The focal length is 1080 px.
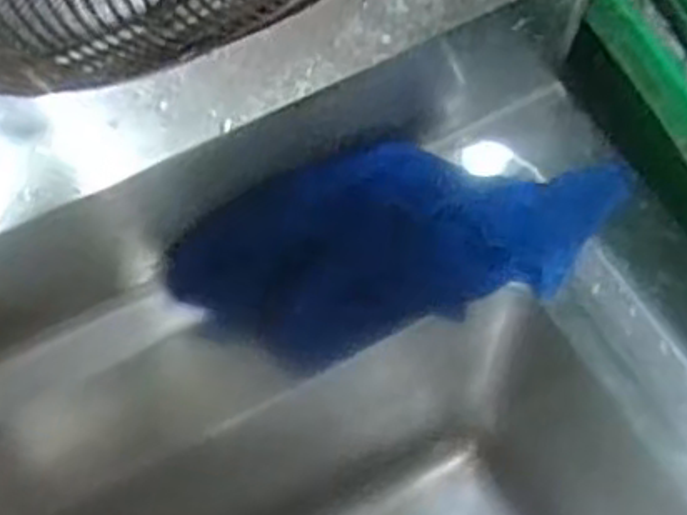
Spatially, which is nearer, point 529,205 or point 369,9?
point 369,9

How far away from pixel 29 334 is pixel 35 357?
0.47 inches

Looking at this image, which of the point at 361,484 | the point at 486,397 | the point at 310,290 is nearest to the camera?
the point at 310,290

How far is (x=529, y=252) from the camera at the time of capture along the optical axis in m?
0.492

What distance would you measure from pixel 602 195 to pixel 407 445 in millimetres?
248

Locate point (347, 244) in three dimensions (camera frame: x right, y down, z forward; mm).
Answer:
(2, -6, 482)

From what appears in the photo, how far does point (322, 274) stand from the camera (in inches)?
19.23

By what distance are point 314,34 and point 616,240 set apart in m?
0.180

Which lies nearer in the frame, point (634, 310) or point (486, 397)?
point (634, 310)

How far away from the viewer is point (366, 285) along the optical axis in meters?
0.487

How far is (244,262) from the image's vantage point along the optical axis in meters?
0.489

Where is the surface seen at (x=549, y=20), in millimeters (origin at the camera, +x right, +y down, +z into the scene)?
(94, -109, 495)

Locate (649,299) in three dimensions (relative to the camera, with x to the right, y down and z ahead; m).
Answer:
(0.141, 0.019, 0.497)

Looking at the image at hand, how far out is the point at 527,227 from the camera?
1.628 feet

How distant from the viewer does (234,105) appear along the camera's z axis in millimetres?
428

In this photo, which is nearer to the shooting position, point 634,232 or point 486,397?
point 634,232

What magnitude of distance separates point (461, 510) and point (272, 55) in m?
0.384

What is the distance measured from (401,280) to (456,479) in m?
0.265

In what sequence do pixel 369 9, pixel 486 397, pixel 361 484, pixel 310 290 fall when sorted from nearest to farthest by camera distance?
1. pixel 369 9
2. pixel 310 290
3. pixel 486 397
4. pixel 361 484

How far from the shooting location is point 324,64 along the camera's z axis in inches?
17.23

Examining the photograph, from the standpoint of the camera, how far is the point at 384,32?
444mm

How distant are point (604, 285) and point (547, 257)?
0.031 m

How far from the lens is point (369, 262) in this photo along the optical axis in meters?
0.484
